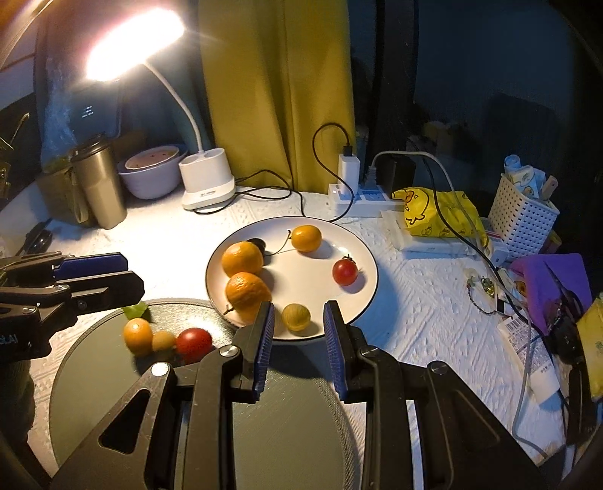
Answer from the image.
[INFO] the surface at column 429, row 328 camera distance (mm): 199
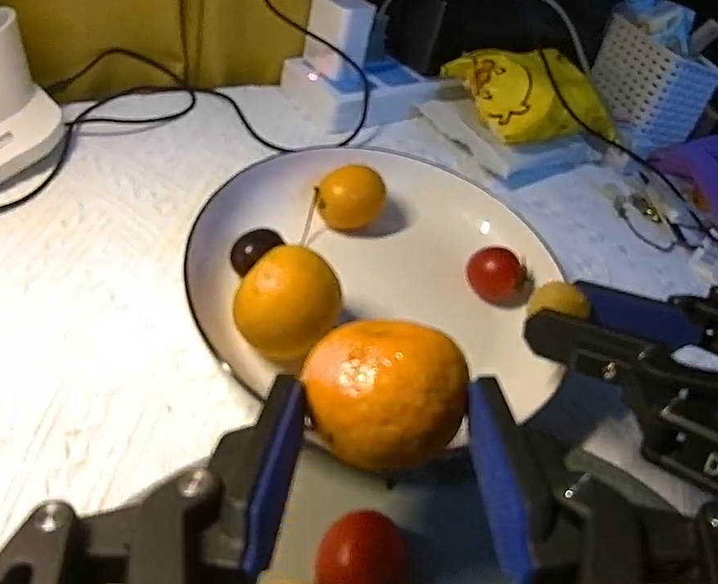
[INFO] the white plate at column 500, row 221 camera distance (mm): 262
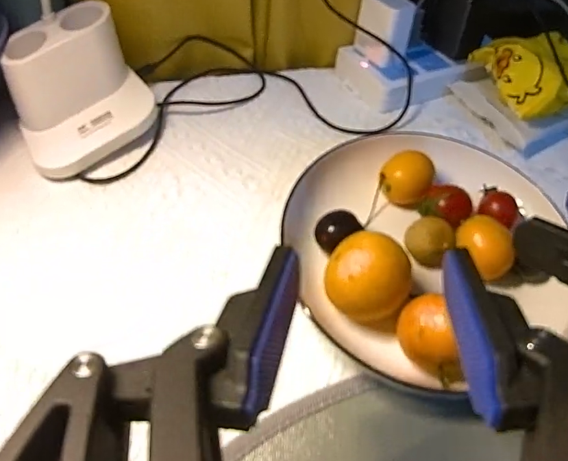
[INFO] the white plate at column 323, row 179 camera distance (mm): 244
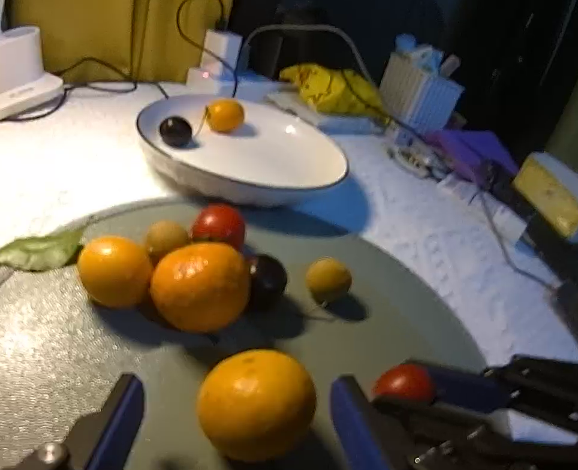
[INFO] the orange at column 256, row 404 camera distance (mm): 104
